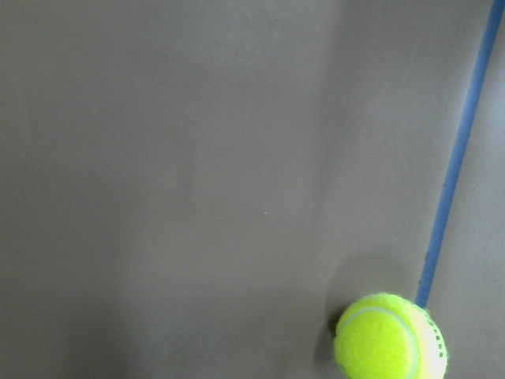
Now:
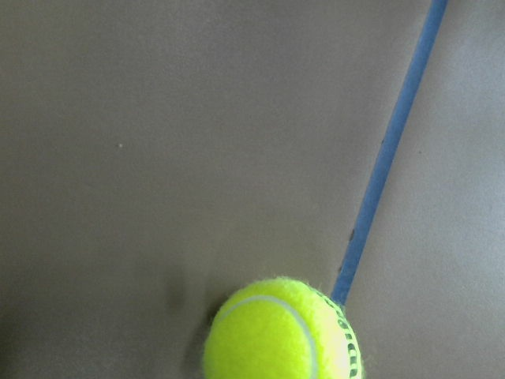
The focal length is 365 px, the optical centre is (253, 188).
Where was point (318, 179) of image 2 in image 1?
[397, 218]
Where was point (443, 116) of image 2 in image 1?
[490, 159]
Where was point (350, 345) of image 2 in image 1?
[437, 337]
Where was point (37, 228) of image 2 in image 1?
[218, 271]
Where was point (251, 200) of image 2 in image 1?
[351, 238]
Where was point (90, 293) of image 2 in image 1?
[252, 311]
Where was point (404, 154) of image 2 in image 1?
[461, 192]
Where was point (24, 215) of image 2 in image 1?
[210, 264]
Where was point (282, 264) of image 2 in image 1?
[377, 281]
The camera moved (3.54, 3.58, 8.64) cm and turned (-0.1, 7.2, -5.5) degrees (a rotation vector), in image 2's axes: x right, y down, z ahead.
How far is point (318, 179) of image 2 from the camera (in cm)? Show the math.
In image 1: (397, 218)
Lens distortion: small
Corrected for the turn = (397, 218) rotated by (0.1, -7.2, 5.5) degrees = (343, 227)
Disparity in y = 227 - 179 = 48 px
Pixels from centre = 227 - 188 = 39 px
Depth = (focal length · move down - pixels from centre · move ahead) / disparity = (365 · 3.58 - 39 · 8.64) / 48 = (1306.7 - 336.96) / 48 = 969.74 / 48 = 20.2 cm
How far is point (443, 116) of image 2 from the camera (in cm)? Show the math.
In image 1: (490, 159)
Lens distortion: small
Corrected for the turn = (490, 159) rotated by (0.1, -7.2, 5.5) degrees = (431, 180)
Disparity in y = 180 - 116 = 64 px
Pixels from centre = 180 - 188 = -8 px
Depth = (focal length · move down - pixels from centre · move ahead) / disparity = (365 · 3.58 - (-8) · 8.64) / 64 = (1306.7 - (-69.12)) / 64 = 1375.82 / 64 = 21.5 cm
